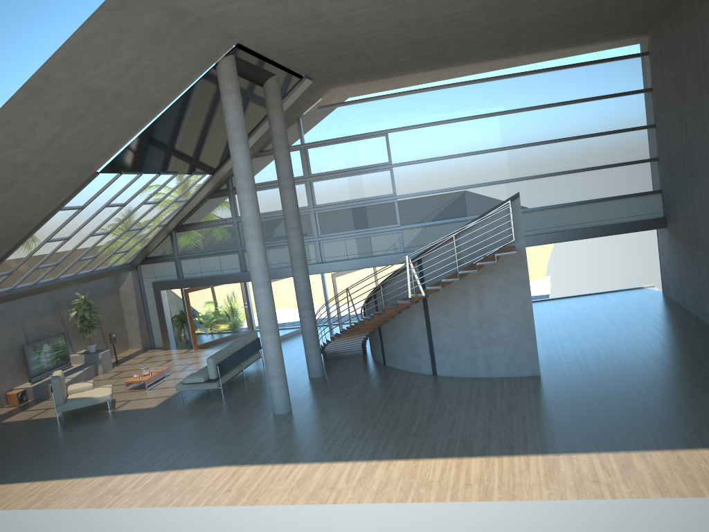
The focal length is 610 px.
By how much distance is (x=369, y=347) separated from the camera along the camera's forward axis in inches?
650

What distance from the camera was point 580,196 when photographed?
1706 centimetres

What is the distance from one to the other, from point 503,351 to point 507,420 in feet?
7.71

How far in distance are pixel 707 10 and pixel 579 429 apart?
843cm

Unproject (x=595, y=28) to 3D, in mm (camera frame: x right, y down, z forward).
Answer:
(5702, -5620, 14552)

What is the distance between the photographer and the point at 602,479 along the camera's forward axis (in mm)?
7782

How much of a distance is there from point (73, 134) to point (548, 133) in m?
12.1

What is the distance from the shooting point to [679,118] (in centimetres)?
1434

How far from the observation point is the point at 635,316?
15594 millimetres

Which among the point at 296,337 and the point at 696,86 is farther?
the point at 296,337

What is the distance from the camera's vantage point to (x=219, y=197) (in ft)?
61.8

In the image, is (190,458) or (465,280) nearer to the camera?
(190,458)

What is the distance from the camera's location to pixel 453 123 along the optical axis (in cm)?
1704

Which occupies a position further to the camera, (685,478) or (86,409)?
(86,409)

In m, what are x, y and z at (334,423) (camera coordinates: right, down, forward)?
(-0.37, 2.87, 11.17)

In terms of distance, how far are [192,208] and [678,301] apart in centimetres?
1420

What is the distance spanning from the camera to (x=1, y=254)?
12.9m

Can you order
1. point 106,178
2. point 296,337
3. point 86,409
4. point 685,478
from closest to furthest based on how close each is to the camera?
point 685,478
point 106,178
point 86,409
point 296,337

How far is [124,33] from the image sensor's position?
29.1 ft

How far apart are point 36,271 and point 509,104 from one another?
13039mm

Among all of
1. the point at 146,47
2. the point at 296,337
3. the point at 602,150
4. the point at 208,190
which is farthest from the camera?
the point at 296,337

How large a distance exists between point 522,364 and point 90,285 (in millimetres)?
14017

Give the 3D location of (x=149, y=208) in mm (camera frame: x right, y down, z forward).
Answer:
(-5444, -1515, 16281)
